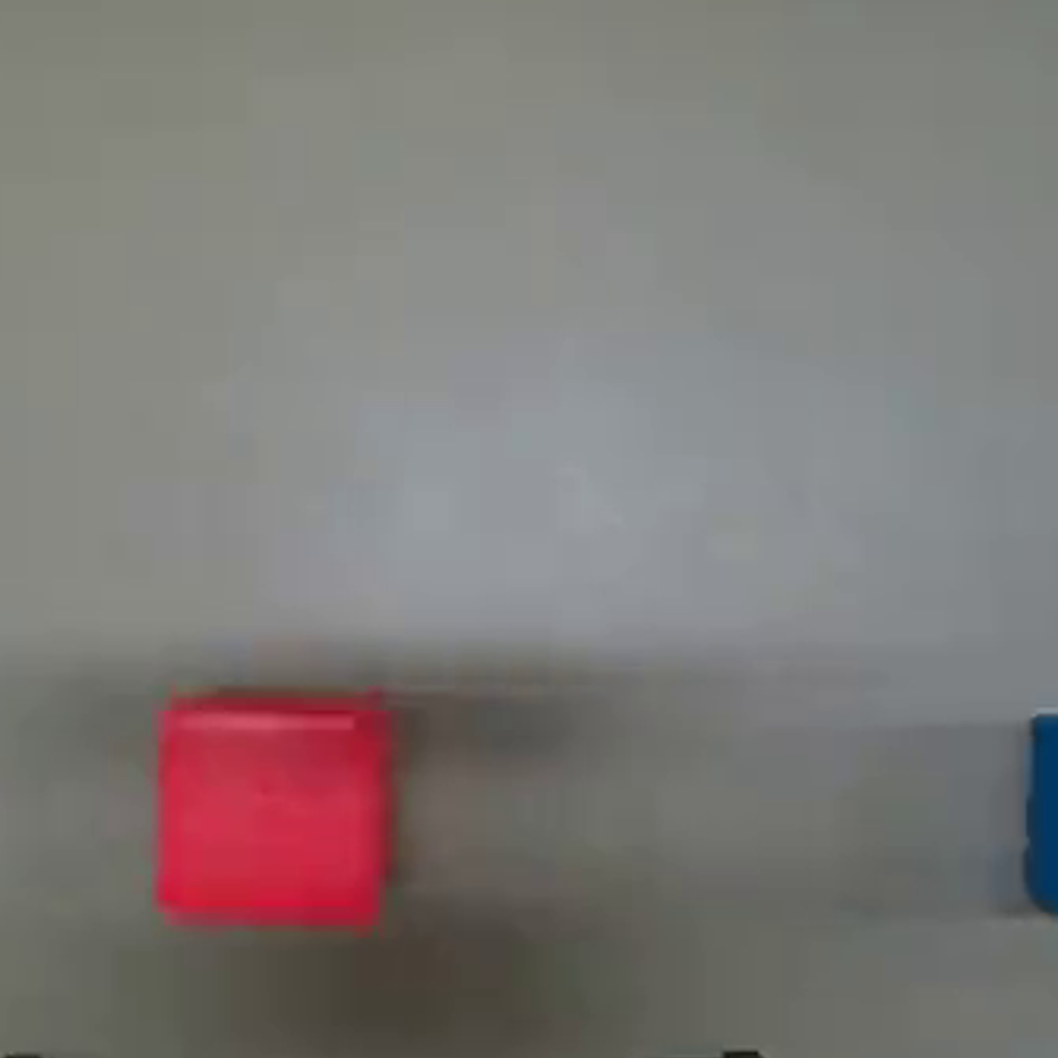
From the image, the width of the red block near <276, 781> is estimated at 52 millimeters.
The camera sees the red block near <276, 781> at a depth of 273 millimeters.
